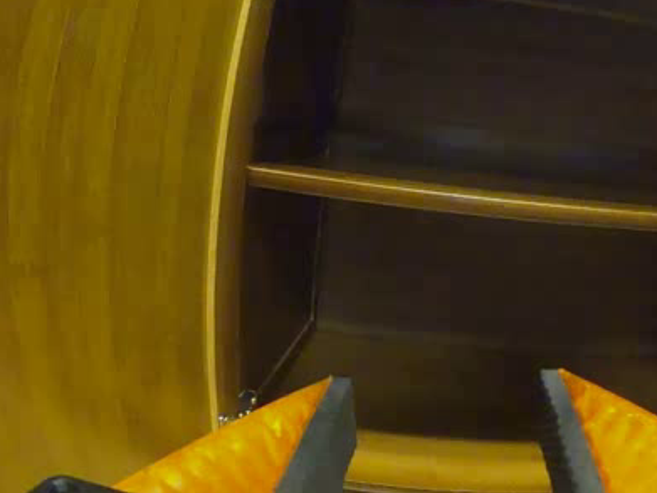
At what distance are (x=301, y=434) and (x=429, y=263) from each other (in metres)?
0.600

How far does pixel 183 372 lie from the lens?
0.342 m

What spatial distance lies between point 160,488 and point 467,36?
63.5 centimetres

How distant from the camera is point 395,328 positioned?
0.754m

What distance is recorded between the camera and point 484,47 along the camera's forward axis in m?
0.594

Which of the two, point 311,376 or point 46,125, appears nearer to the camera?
point 46,125

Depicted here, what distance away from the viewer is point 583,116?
1.977 feet

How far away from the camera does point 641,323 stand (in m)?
0.698

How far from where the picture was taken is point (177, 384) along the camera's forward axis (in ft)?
1.095

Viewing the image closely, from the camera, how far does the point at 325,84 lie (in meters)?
0.578

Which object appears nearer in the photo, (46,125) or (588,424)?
(588,424)

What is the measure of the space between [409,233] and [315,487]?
602 mm

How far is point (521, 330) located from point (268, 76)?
547mm

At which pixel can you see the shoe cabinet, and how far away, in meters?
[551,79], 0.593 meters

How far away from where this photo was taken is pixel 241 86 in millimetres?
333

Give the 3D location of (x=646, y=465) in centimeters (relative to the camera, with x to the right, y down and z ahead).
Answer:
(6.1, 5.6, 9.1)

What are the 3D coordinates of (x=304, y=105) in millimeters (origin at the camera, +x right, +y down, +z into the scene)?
(-26, -157, 517)

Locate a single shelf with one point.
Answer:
(551, 202)
